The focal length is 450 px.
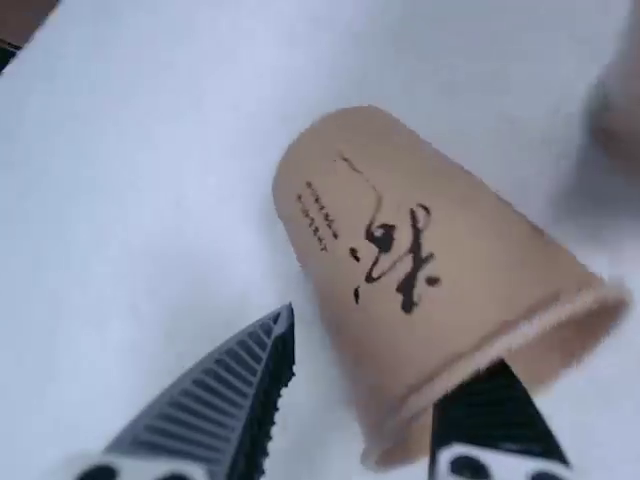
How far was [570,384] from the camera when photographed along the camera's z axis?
5.93 inches

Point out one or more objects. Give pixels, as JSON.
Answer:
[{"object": "paper cup", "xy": [420, 289]}]

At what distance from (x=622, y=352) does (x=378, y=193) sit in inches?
3.91

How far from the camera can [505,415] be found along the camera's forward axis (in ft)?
0.283

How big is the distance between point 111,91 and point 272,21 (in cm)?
10.2

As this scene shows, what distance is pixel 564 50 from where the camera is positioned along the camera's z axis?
16.0 centimetres

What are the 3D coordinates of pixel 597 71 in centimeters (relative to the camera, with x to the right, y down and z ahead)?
(9.5, -5.8, 15.6)

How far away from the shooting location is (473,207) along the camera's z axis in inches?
4.21

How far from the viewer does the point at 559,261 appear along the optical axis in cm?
9.4

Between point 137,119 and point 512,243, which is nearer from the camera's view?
point 512,243

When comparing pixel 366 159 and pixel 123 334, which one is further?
pixel 123 334

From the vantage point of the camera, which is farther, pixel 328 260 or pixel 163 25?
pixel 163 25

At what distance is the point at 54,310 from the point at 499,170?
9.48 inches

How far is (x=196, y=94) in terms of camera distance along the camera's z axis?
22.4 centimetres

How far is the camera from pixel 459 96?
0.568ft

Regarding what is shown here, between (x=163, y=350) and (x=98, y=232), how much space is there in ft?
0.249

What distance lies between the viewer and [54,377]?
0.819ft

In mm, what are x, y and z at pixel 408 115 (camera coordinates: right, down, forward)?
(35, -50, 181)
